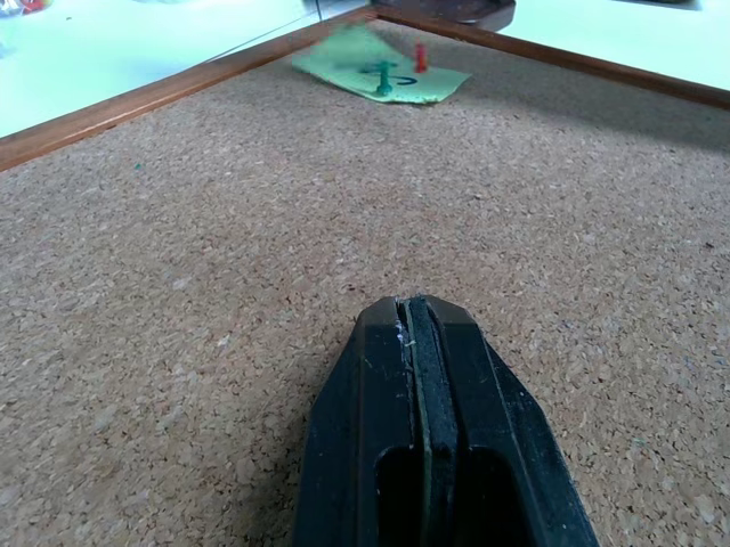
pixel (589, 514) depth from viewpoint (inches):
3
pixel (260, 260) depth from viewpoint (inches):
5
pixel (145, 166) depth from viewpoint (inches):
6
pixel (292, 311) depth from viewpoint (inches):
5
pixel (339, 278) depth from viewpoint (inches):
5
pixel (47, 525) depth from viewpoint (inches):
3
